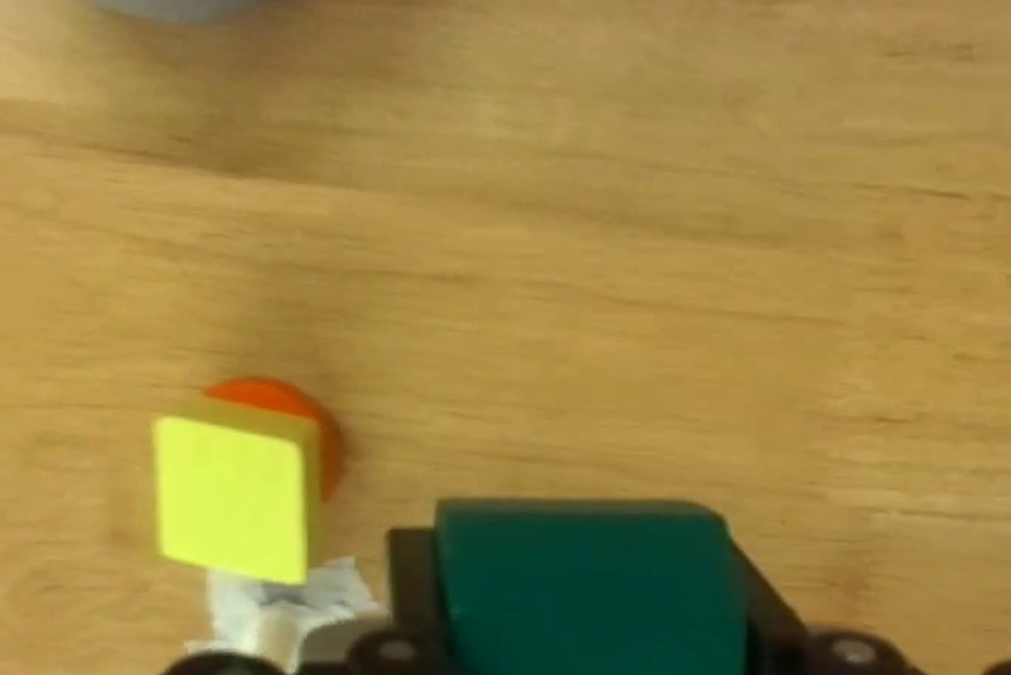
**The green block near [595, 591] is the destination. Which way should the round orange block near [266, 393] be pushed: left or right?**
right

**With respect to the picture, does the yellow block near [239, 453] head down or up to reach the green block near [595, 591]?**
down

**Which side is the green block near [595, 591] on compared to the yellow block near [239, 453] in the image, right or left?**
right

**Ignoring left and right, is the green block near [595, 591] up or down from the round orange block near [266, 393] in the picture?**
down

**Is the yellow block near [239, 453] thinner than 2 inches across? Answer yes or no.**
yes

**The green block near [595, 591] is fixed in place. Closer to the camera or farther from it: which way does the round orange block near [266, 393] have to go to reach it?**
closer

